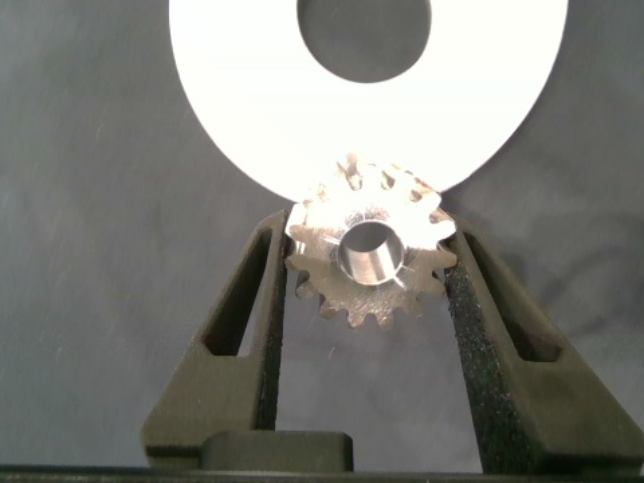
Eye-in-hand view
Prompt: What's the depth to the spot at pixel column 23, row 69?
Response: 17.0 cm

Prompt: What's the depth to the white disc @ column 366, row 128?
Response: 16.6 cm

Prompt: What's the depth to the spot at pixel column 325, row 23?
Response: 16.2 cm

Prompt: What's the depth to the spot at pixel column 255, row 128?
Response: 16.8 cm

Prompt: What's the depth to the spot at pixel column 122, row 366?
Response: 19.8 cm

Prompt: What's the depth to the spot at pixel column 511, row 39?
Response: 15.8 cm

